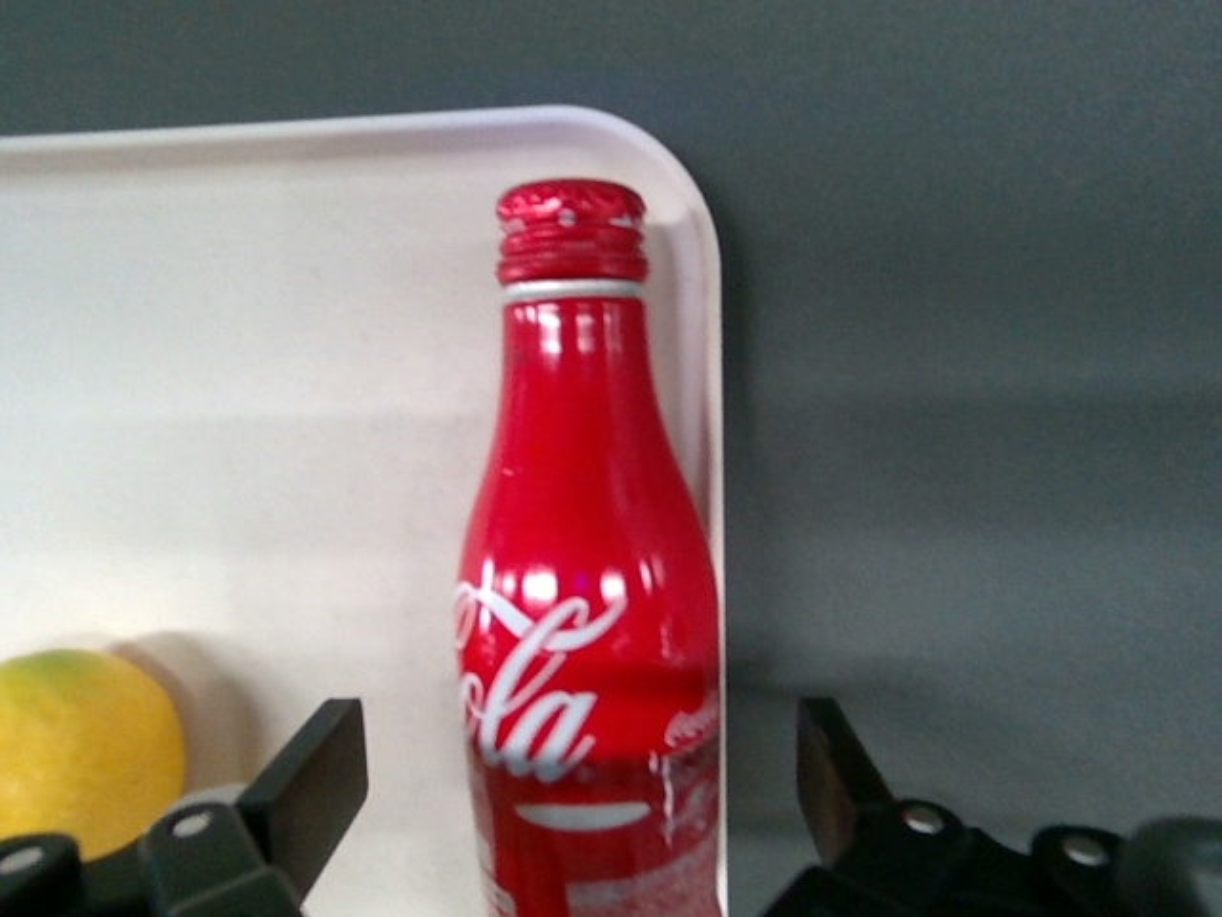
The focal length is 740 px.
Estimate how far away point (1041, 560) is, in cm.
17.0
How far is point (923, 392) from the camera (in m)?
0.17
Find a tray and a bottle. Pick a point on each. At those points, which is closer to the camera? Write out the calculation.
Tray: at (251, 325), depth ≈ 17.9 cm
Bottle: at (583, 575), depth ≈ 12.8 cm
Depths: 12.8 < 17.9
Closer: bottle
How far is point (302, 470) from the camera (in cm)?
18.1
